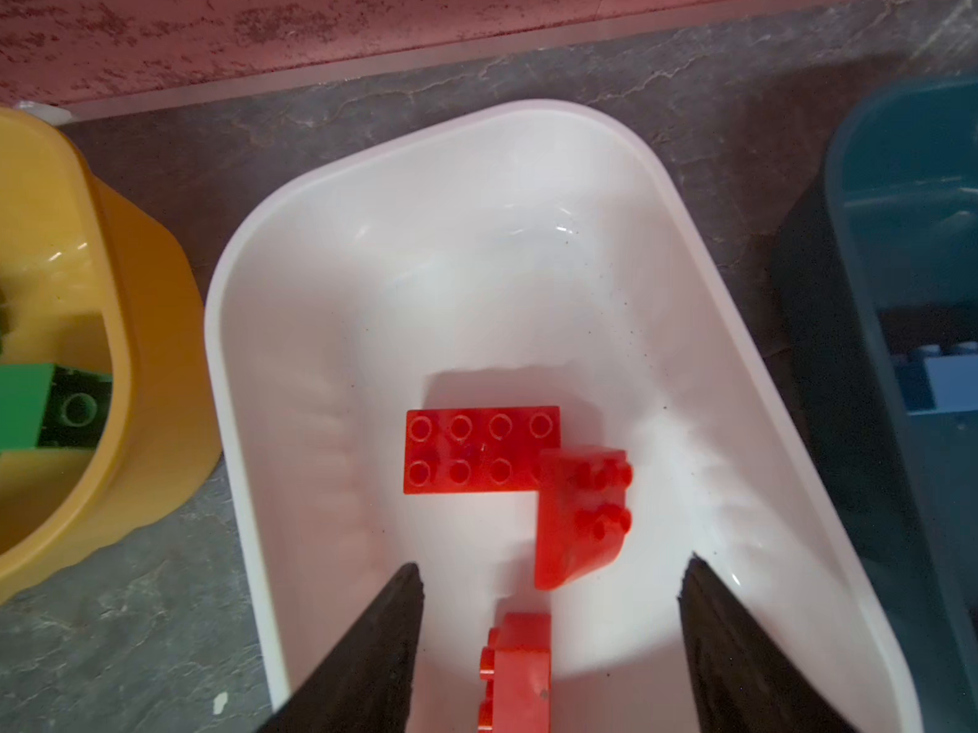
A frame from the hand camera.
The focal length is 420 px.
Is the breadth of the smaller brick at pixel (580, 517) smaller than 20 mm?
Nope

I need to know which is nearer the camera, the oblong brick at pixel (480, 450) or the dark teal tub at pixel (861, 183).
Pretty sure it's the oblong brick.

Estimate how far from the lens the white tub at pixel (345, 280) is. (in mm)
179 mm.

What's the camera's distance to the smaller brick at pixel (580, 517), in mm?
146 mm from the camera.

What is the longest dimension of the oblong brick at pixel (480, 450), in mm?
61 mm end to end.

